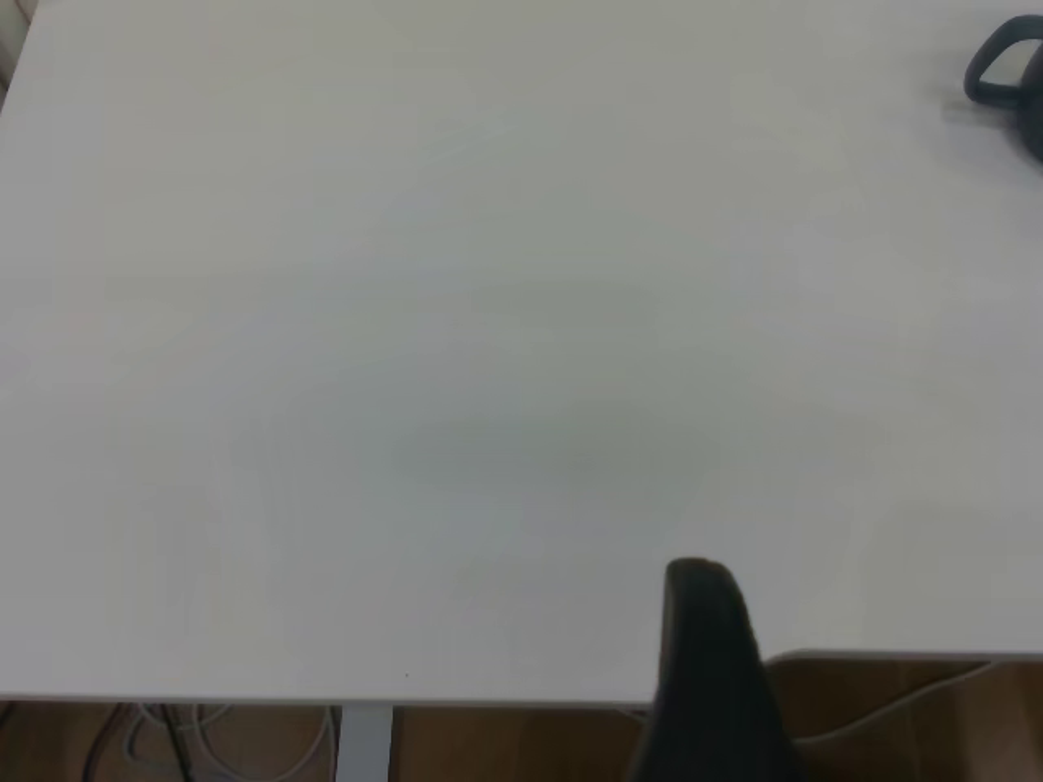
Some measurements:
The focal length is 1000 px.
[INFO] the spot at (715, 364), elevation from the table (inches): 0.0
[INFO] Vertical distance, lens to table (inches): 18.1
